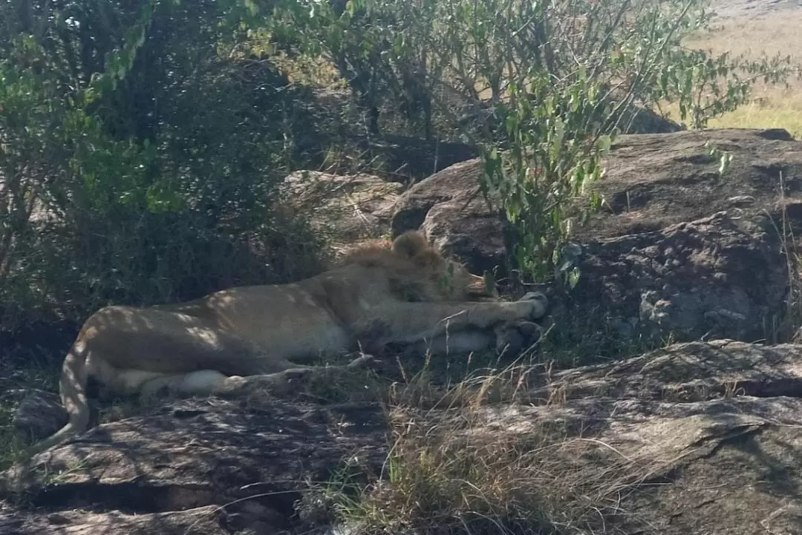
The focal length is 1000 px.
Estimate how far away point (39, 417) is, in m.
4.895
